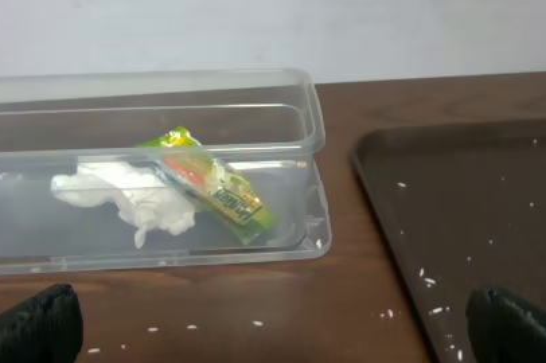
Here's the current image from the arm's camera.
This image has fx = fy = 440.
What's the camera depth reading for the yellow-green snack wrapper, in centimetres? Answer in a sentence.
Answer: The estimated depth of the yellow-green snack wrapper from the camera is 29.0 centimetres.
Sideways move to line up with the black tray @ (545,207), please. In centimetres, please. Answer in a sentence.
Answer: For the fingers to line up with the black tray, the hand should shift 23.1 centimetres right.
How far sideways must you move the gripper to be aligned with the yellow-green snack wrapper, in centimetres? Answer in a sentence.
Answer: The left-right offset of the yellow-green snack wrapper with respect to the end effector is 4.6 centimetres left.
In the direction the gripper is pointing, how far off is the black tray, in centimetres? Answer in a sentence.
Answer: Ignoring sideways offset, the black tray is ahead of the fingertips along the gripper's axis by 24.3 centimetres.
